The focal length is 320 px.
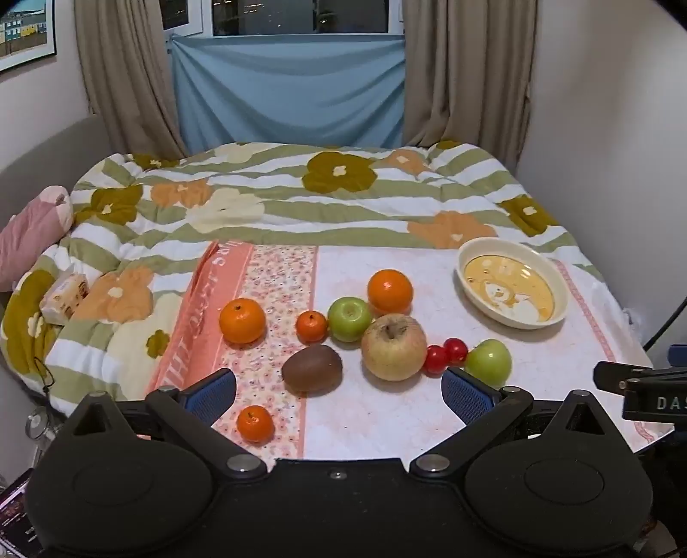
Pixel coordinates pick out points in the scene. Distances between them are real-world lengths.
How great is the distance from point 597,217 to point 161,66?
198.3cm

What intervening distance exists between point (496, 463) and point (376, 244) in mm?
800

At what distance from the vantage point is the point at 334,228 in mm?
890

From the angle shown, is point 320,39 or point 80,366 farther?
point 320,39

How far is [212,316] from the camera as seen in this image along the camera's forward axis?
418 mm

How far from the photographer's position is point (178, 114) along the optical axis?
1.32m

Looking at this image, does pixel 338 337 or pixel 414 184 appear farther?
pixel 414 184

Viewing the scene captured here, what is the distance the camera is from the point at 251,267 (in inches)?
19.48

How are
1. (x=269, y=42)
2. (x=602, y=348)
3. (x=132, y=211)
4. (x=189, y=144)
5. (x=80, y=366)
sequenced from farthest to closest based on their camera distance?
1. (x=189, y=144)
2. (x=269, y=42)
3. (x=132, y=211)
4. (x=80, y=366)
5. (x=602, y=348)

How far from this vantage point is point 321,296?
17.78 inches

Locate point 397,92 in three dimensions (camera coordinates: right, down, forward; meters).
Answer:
(0.295, -1.040, 1.357)

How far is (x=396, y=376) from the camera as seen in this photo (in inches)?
12.84

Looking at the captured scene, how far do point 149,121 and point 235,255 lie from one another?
128.6 cm

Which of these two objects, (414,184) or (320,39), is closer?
(414,184)

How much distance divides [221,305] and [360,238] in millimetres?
506

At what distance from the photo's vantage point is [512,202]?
102.9 centimetres

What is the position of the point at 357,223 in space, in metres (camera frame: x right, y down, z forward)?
(0.053, -0.211, 0.889)

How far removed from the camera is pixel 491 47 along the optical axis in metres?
0.99

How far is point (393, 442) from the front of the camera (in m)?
0.30

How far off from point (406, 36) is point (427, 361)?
140.3cm

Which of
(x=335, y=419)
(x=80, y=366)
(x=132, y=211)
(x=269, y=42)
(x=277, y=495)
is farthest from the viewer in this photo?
(x=269, y=42)

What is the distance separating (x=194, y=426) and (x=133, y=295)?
807mm

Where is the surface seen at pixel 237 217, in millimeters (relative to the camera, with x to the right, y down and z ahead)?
(-308, -246, 918)
